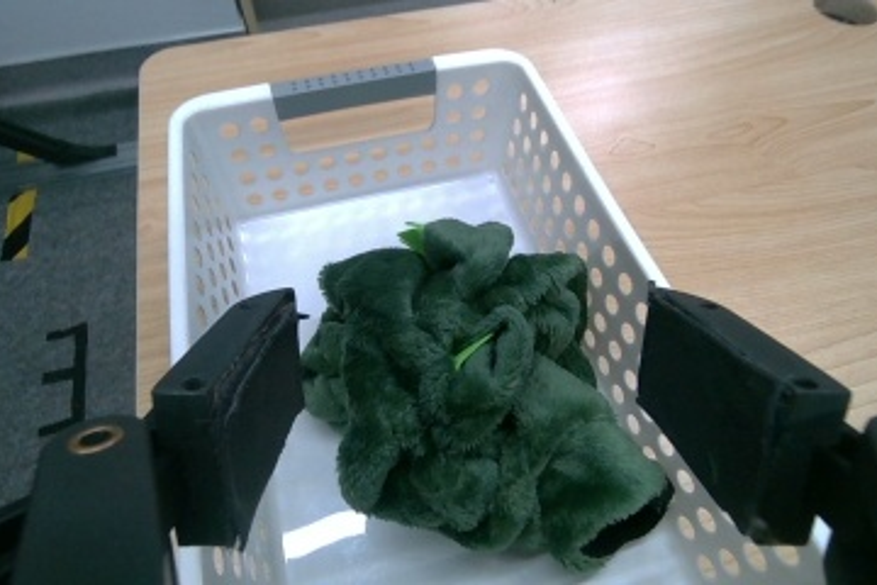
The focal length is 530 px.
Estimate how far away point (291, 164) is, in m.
0.274
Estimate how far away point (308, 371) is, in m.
0.224
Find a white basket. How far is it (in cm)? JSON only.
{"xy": [278, 210], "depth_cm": 29.6}
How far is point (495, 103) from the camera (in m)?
0.275
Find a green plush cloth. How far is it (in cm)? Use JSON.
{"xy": [490, 457], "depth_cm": 17.5}
